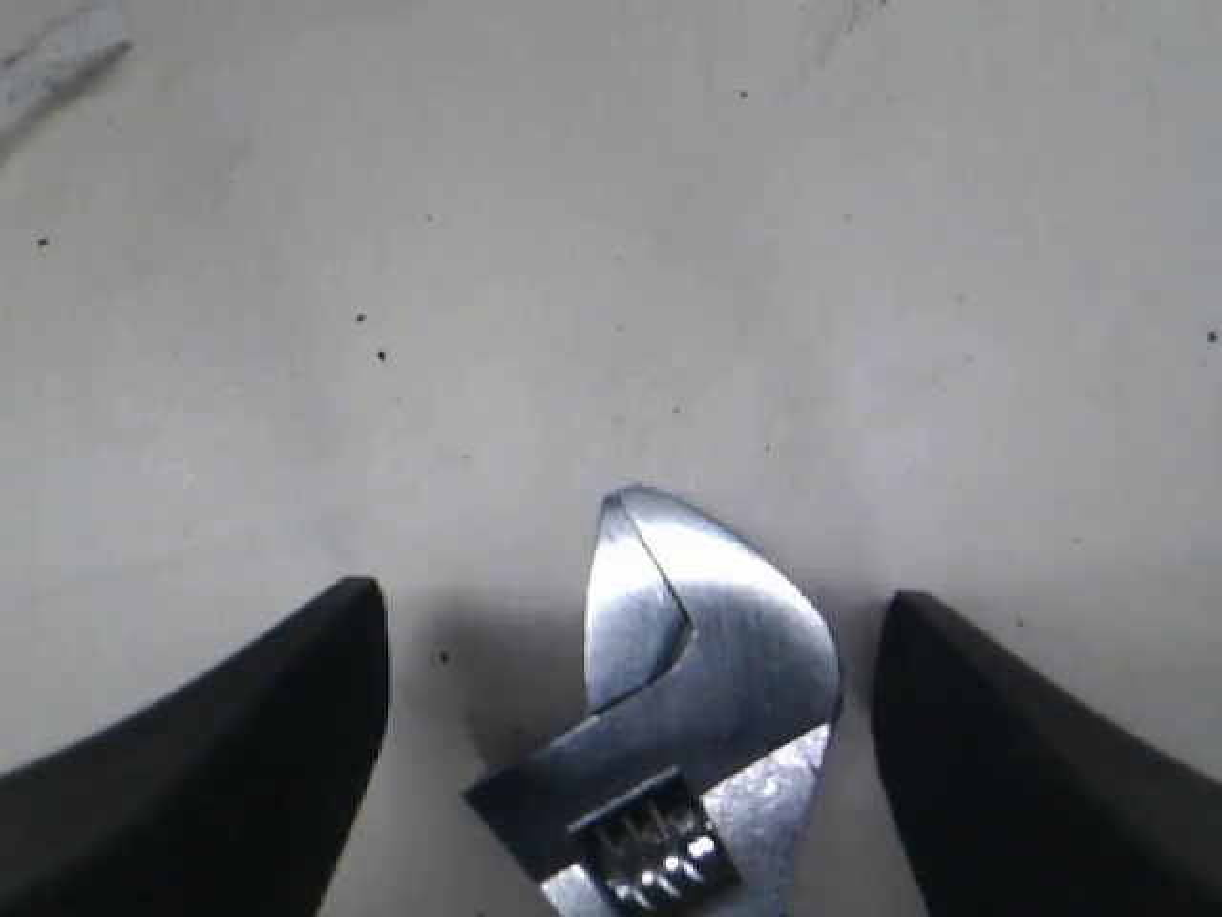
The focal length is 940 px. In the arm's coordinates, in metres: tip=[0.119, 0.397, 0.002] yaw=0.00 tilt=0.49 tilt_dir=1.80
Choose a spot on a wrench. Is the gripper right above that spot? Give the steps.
Wrench: at (711, 717)
Going straight down, the gripper lands at: (621, 683)
Offset right in the image ≈ 0.012 m
Offset up in the image ≈ -0.003 m
Image right, in the arm's axes = (cos(yaw), sin(yaw)) = (cos(0.00), sin(0.00)) = (1.000, 0.000)
Image up, in the arm's axes = (-sin(yaw), cos(yaw)) = (0.000, 1.000)
Move = offset right * image right + offset up * image up = 0.012 * (1.000, 0.000) + (-0.003) * (0.000, 1.000) = (0.012, -0.003) m
New position = tip + move = (0.119, 0.397) + (0.012, -0.003) = (0.131, 0.394) m
Distance to move = sqrt(0.012^2 + (-0.003)^2) = 0.012 m
Lined up (within 0.02 m)? 0.012 < 0.02, so yes
